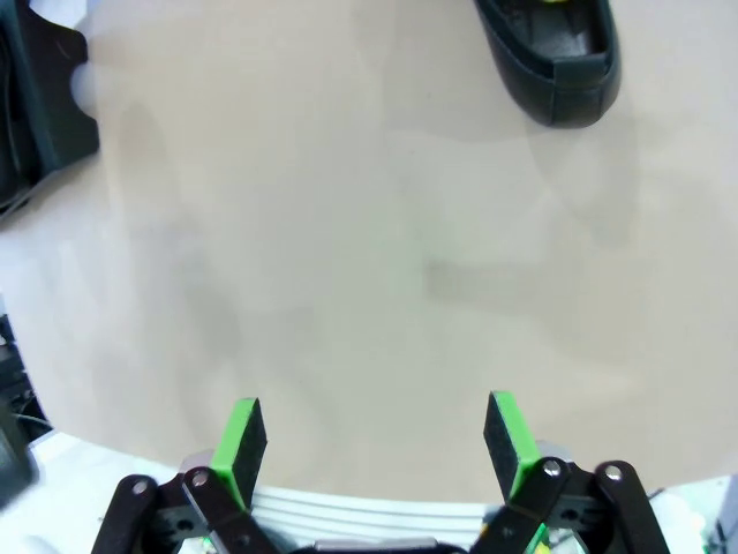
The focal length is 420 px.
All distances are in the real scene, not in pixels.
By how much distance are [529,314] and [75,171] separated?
0.52 metres

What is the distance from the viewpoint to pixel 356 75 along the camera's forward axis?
27.6 centimetres

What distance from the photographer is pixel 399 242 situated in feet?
0.98

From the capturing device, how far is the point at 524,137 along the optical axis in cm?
25.0

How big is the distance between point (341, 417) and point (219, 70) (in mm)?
321

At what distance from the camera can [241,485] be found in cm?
9.7

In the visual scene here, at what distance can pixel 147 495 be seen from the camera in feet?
0.27

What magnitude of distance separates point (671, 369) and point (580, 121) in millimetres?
191

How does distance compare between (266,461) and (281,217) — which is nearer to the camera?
(281,217)

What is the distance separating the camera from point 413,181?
0.931ft

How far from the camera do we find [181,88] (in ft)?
1.08

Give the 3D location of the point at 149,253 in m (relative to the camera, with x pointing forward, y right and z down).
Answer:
(0.392, -0.227, -0.033)

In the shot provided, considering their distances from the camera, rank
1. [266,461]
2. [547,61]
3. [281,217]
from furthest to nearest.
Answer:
[266,461] > [281,217] > [547,61]

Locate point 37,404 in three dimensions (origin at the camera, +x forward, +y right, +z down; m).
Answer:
(2.229, -2.365, 0.848)

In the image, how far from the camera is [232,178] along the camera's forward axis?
33.4 centimetres

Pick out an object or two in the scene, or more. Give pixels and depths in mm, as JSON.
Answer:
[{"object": "worktop", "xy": [346, 264], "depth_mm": 318}]

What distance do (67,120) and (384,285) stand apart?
0.38m

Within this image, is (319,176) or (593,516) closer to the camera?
(593,516)
